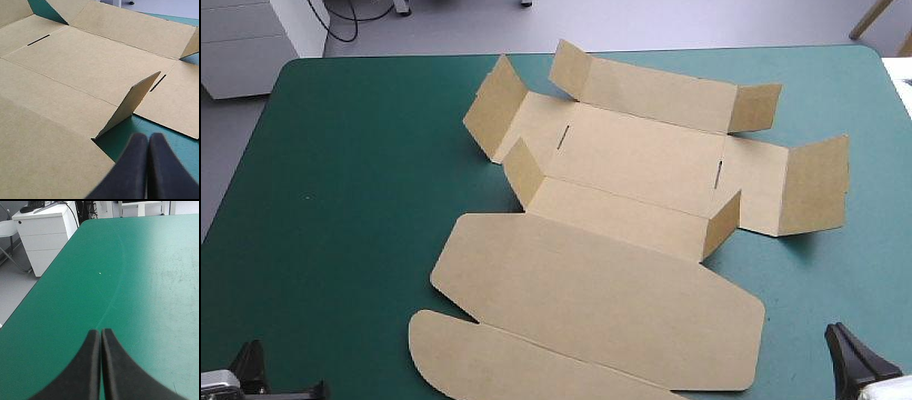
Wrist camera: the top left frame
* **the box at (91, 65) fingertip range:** 430 millimeters
